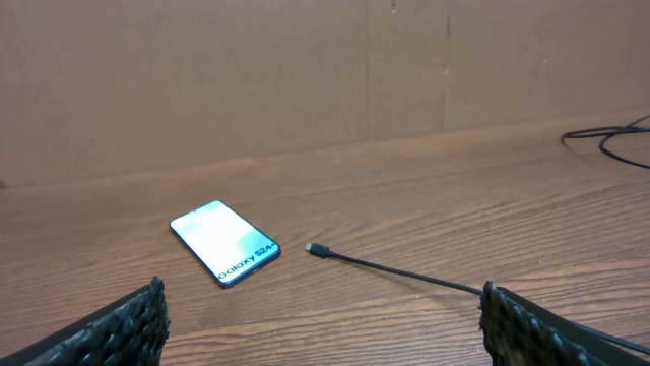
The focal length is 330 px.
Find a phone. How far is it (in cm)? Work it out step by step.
Pixel: (234, 249)
Edges: (200, 260), (246, 221)
Size in pixels = √((246 − 200)² + (260 − 221)²) = 60 px
Physical size ≈ 7.3 cm
Depth = focal length × physical size ÷ size in pixels = 330 × 7.3 ÷ 60 = 40.1 cm
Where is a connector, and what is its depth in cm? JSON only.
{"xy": [317, 249], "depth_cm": 36.8}
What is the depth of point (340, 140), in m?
0.64
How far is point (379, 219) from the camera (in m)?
0.42
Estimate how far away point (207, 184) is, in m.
0.54
